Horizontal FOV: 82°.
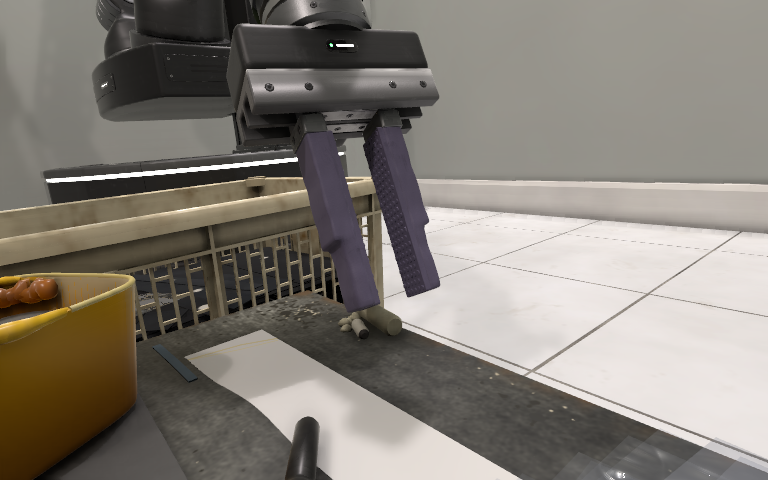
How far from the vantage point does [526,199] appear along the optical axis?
1337mm

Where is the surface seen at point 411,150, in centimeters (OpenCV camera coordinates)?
(10.5, -34.0, 169.6)

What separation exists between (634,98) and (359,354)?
111.0 centimetres

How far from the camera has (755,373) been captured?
0.433 metres

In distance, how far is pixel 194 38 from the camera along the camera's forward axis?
28.28 inches

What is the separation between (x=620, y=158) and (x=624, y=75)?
19.8 centimetres

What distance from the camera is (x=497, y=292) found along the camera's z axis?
711 millimetres

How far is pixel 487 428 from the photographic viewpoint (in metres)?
0.168

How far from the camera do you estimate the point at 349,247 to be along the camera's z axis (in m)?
0.229

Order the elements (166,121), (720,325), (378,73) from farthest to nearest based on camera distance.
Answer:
(166,121) → (720,325) → (378,73)

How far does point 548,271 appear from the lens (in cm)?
79.4

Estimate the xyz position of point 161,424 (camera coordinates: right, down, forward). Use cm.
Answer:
(-9.4, 7.8, 18.8)

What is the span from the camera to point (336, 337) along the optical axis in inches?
10.21

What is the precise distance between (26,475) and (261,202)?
0.834 feet

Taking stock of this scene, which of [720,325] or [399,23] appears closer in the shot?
[720,325]

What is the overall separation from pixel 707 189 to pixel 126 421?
115.7cm

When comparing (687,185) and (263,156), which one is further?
(687,185)

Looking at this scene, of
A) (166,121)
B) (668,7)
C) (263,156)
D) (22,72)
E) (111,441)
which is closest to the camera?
(111,441)

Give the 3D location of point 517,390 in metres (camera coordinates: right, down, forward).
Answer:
(0.057, 0.064, 0.191)

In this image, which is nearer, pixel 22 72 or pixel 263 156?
pixel 263 156

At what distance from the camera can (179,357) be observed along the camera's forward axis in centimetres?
25.0

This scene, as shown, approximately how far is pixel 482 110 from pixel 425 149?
28.8 centimetres

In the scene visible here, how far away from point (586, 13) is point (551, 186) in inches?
17.40
